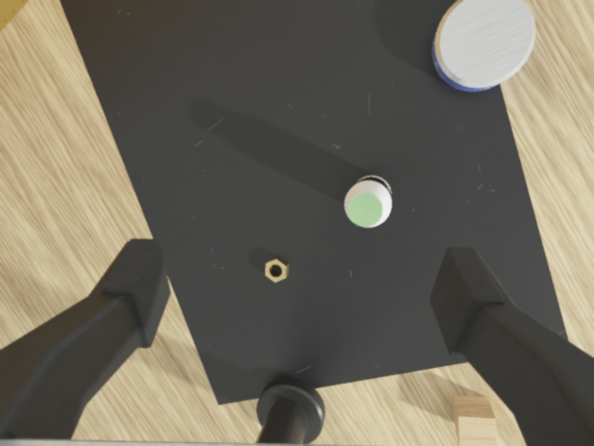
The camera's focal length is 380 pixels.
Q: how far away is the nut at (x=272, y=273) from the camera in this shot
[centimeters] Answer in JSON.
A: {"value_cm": 47.3}
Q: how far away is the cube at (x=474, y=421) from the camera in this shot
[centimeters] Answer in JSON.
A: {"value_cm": 41.9}
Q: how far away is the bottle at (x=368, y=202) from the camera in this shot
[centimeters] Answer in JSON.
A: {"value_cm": 33.4}
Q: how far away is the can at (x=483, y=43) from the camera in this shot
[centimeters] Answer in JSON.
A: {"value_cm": 34.9}
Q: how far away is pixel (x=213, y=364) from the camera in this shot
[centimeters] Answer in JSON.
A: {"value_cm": 52.9}
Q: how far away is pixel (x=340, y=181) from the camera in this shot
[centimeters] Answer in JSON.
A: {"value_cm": 43.9}
